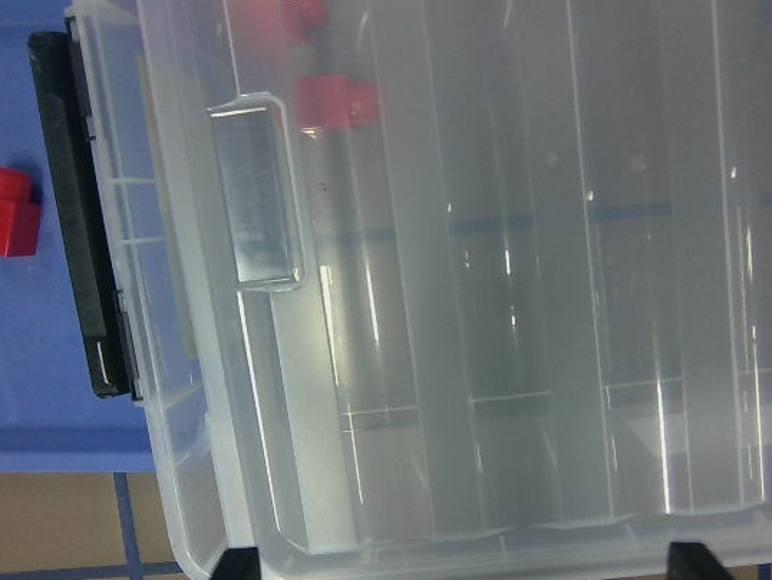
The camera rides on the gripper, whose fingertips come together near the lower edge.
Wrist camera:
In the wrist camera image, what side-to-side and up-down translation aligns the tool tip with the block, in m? Left: 0.282 m, up: 0.096 m
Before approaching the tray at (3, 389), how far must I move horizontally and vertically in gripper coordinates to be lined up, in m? Left: 0.310 m, down: 0.030 m
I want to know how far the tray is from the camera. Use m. About 0.485 m
